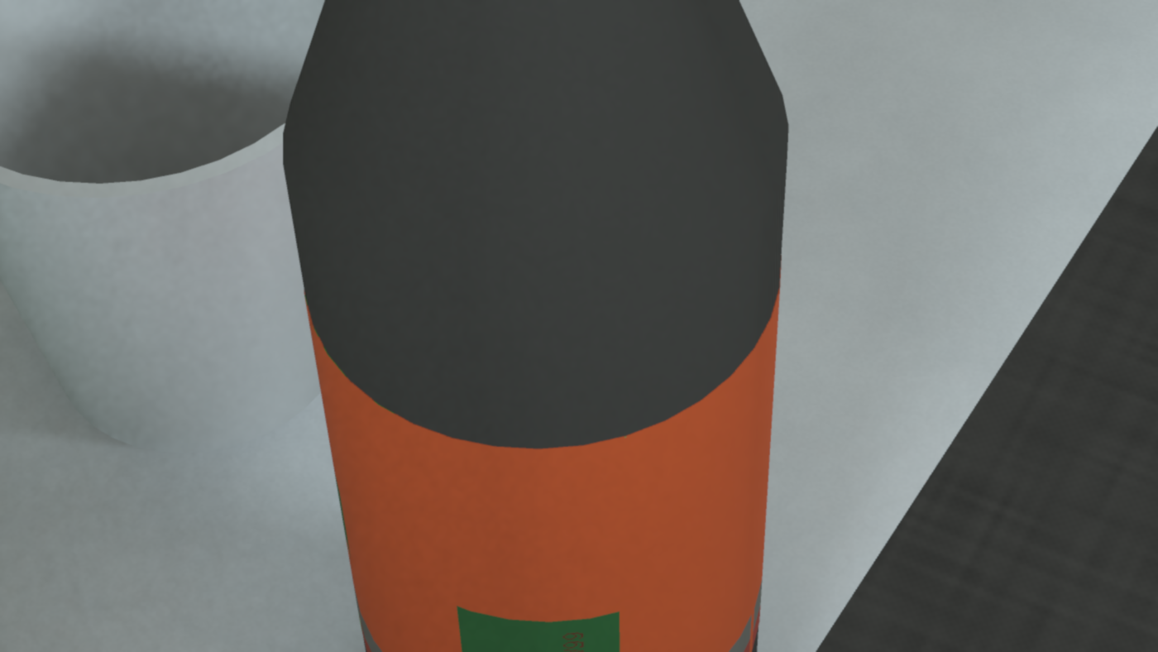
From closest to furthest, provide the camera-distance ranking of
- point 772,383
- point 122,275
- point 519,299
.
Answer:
1. point 519,299
2. point 772,383
3. point 122,275

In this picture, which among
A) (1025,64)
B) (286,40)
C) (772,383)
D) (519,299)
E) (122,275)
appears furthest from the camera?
(1025,64)

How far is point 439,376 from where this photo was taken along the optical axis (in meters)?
0.272

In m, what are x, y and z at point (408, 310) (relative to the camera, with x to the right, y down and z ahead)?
(-0.019, -0.002, 0.265)

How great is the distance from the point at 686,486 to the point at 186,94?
0.175 metres

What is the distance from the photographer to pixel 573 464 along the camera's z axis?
282 millimetres

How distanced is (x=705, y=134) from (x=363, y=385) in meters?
0.054

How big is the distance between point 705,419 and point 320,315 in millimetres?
48

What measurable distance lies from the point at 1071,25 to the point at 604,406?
0.250 m

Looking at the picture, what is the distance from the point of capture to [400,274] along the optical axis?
263 mm

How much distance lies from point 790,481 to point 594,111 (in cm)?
17.9

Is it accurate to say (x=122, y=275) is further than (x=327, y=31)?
Yes

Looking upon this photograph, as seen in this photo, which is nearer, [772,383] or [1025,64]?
[772,383]

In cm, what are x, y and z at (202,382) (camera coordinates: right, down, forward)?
(-6.4, 1.0, 40.6)

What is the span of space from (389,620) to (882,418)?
13.2cm

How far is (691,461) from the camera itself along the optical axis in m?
0.291

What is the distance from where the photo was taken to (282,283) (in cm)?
39.4

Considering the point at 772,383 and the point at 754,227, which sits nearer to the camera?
the point at 754,227

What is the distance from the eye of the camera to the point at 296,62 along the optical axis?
0.419 m

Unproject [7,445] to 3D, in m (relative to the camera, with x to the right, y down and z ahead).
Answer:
(-0.103, 0.022, 0.427)

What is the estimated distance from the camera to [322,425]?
42.8 cm

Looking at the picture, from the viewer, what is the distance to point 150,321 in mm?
388

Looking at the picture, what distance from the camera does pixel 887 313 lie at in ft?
1.452
